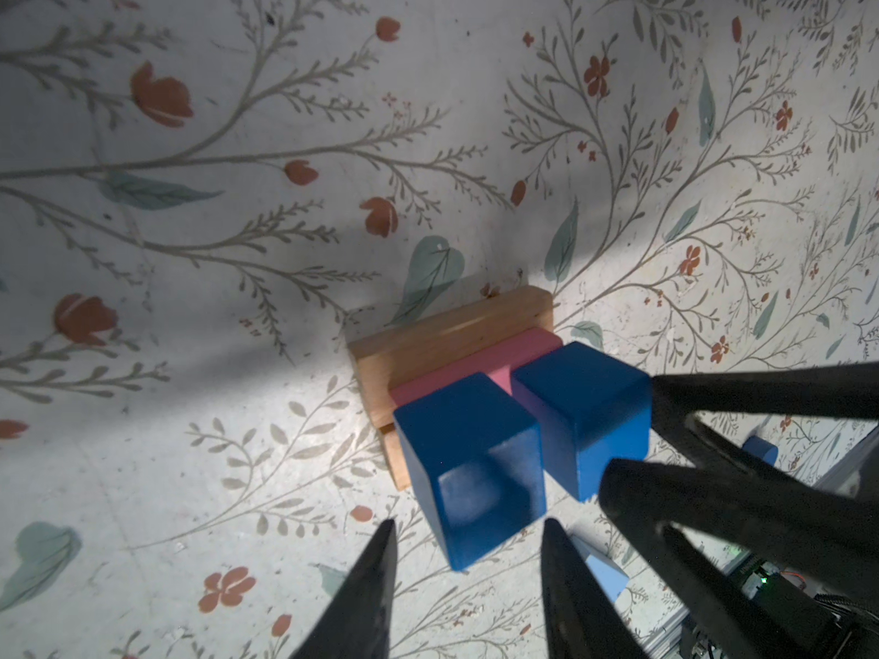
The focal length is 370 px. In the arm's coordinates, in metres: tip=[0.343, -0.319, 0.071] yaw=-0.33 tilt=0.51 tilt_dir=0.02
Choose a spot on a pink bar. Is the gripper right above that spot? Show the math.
Pink bar: at (517, 351)
Going straight down, the gripper lands at: (465, 544)
Error right in the image ≈ 0.035 m
Error up in the image ≈ 0.033 m
Image right, in the arm's axes = (cos(yaw), sin(yaw)) = (cos(-0.33), sin(-0.33)) = (0.946, -0.324)
Image up, in the arm's axes = (-sin(yaw), cos(yaw)) = (0.324, 0.946)
Move = error right · image right + error up · image up = 0.035 · (0.946, -0.324) + 0.033 · (0.324, 0.946) = (0.044, 0.020) m
New position = tip + move = (0.343, -0.319) + (0.044, 0.020) = (0.387, -0.299) m
Distance to move = √(0.044² + 0.020²) = 0.048 m
Lined up (within 0.02 m)? 0.048 ≥ 0.02, so no
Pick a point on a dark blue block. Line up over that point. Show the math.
Dark blue block: at (469, 433)
Going straight down, the gripper lands at: (465, 544)
Error right in the image ≈ 0.002 m
Error up in the image ≈ 0.027 m
Image right, in the arm's axes = (cos(yaw), sin(yaw)) = (cos(-0.33), sin(-0.33)) = (0.946, -0.324)
Image up, in the arm's axes = (-sin(yaw), cos(yaw)) = (0.324, 0.946)
Move = error right · image right + error up · image up = 0.002 · (0.946, -0.324) + 0.027 · (0.324, 0.946) = (0.011, 0.025) m
New position = tip + move = (0.343, -0.319) + (0.011, 0.025) = (0.354, -0.294) m
Distance to move = √(0.011² + 0.025²) = 0.027 m
Lined up to begin with (within 0.02 m)? 0.027 ≥ 0.02, so no
